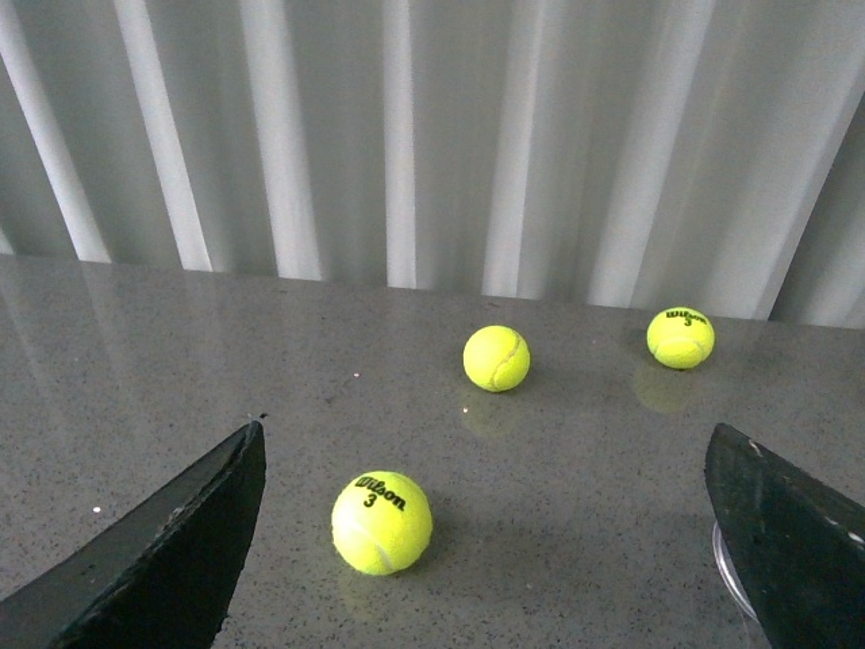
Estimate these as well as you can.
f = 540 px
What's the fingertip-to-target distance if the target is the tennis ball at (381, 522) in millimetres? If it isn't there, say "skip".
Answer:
270
